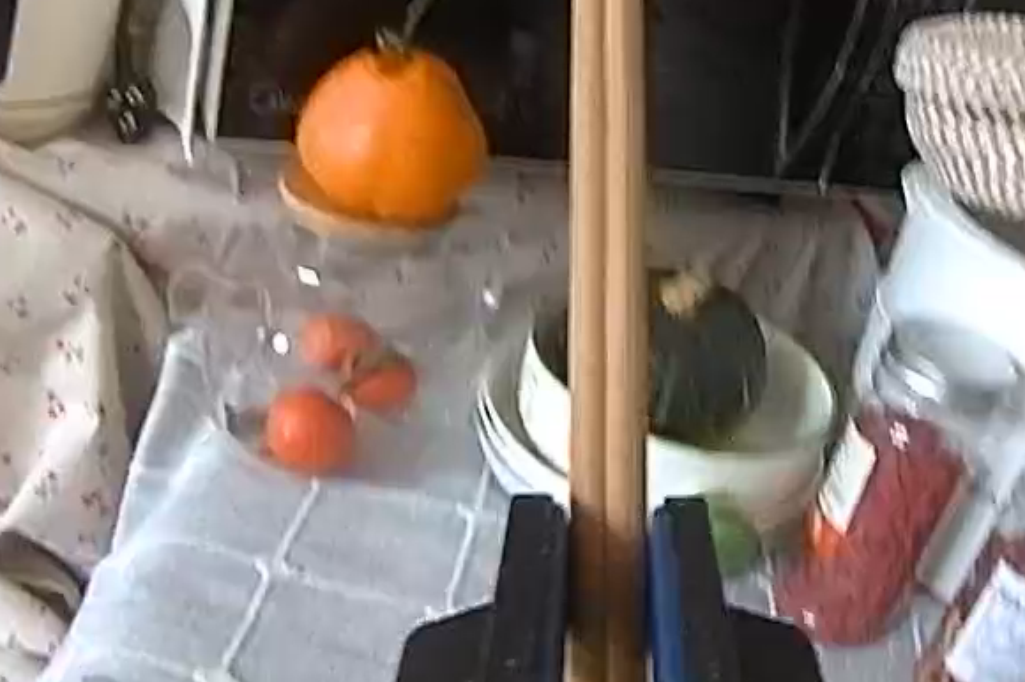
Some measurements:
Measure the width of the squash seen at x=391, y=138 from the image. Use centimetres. 8 cm.
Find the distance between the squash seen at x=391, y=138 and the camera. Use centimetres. 44 cm.
